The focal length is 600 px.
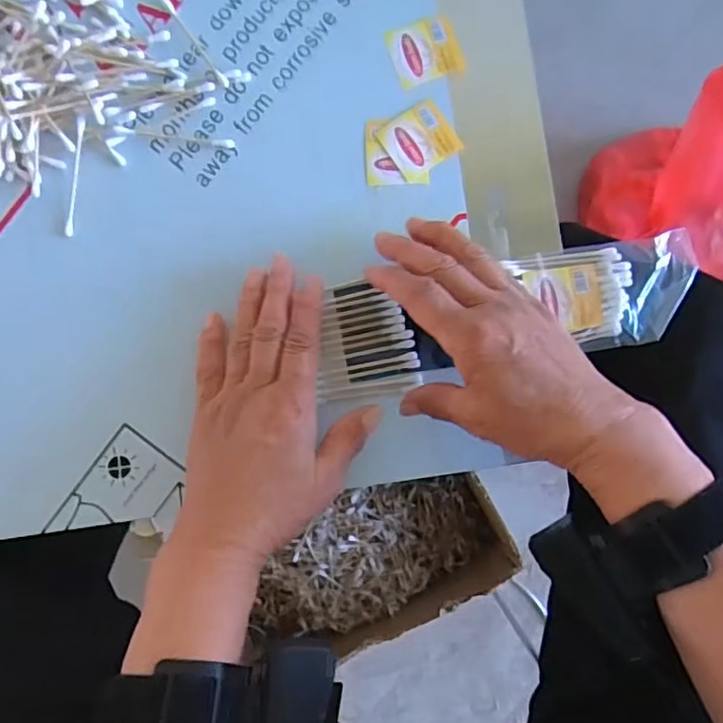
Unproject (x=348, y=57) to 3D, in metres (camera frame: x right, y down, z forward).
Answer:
(-0.008, -0.196, 0.389)

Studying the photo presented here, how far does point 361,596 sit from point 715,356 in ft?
1.683

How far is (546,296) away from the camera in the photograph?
0.369 m

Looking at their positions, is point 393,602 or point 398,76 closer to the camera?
point 398,76

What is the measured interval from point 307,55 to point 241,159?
0.080 metres

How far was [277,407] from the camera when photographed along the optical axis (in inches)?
12.72

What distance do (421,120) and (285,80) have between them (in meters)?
0.092

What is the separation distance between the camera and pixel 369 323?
1.245ft

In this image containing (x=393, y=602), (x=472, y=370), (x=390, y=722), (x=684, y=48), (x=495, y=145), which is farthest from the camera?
(x=684, y=48)

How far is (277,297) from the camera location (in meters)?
0.353

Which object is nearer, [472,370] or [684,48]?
[472,370]

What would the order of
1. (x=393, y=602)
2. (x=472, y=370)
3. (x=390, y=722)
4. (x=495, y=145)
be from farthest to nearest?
(x=390, y=722) → (x=393, y=602) → (x=495, y=145) → (x=472, y=370)

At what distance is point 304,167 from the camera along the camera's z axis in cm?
38.8

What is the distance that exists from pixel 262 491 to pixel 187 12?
0.307 metres

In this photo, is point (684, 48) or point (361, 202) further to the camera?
point (684, 48)

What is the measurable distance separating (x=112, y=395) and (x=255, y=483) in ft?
0.473

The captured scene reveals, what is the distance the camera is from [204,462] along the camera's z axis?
33.5 centimetres

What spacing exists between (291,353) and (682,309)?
238mm

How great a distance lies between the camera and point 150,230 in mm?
387

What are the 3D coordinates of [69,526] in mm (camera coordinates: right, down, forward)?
(-180, 101, 372)

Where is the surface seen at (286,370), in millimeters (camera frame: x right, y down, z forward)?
(-42, 5, 339)

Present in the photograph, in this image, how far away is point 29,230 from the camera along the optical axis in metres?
0.380

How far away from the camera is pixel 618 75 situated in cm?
90.8
